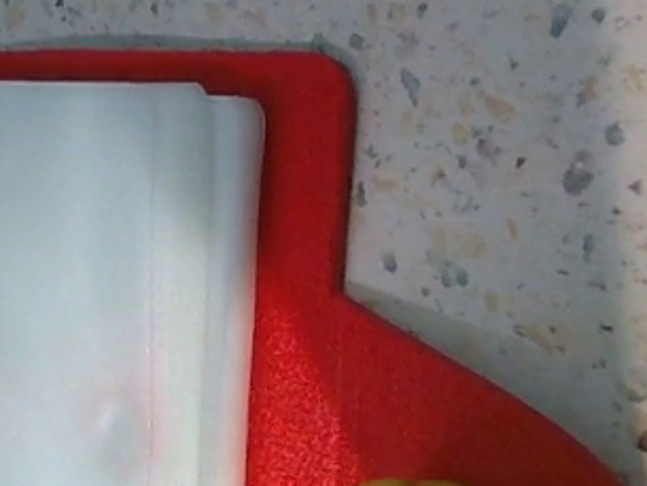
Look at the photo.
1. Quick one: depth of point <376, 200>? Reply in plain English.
Point <376, 200> appears at a camera distance of 10.0 cm.
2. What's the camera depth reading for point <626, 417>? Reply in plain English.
Point <626, 417> is at a depth of 8.2 cm.
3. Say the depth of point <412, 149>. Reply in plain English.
The depth of point <412, 149> is 9.7 cm.
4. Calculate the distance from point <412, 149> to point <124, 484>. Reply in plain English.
The distance of point <412, 149> from point <124, 484> is about 6.4 cm.
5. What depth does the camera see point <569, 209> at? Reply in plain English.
The depth at point <569, 209> is 8.4 cm.
